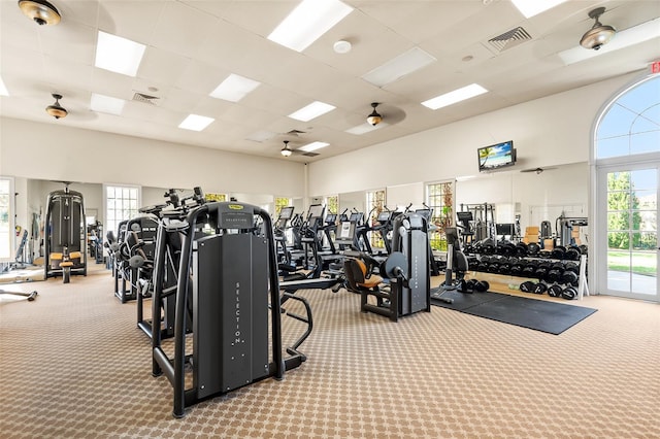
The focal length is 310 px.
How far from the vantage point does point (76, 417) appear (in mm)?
2105

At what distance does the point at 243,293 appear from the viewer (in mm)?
2324

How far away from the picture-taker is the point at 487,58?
476 centimetres

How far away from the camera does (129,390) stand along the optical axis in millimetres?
2449

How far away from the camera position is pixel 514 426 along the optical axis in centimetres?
200

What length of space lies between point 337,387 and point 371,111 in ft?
19.3

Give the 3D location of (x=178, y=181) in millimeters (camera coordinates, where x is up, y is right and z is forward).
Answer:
(1133, -4547, 9469)

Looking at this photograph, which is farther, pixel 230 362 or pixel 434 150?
pixel 434 150

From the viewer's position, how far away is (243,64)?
16.0 feet

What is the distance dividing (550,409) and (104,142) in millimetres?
10290

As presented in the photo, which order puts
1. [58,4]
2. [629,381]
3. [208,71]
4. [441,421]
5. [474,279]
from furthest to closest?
[474,279], [208,71], [58,4], [629,381], [441,421]

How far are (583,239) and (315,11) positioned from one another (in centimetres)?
587

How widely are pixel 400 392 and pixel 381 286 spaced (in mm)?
3391

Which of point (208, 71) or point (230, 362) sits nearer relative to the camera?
point (230, 362)

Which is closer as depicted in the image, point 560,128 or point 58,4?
point 58,4

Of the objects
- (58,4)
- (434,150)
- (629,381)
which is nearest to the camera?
(629,381)

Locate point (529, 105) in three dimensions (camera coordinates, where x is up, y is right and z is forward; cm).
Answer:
(230, 403, 635)

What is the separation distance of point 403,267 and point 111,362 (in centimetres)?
332

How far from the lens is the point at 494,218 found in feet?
22.3

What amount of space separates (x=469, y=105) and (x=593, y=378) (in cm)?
552

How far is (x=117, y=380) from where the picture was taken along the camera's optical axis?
8.50 ft

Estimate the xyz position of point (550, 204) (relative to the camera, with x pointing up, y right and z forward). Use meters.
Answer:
(0.29, 4.26, 6.09)

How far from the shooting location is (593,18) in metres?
3.86
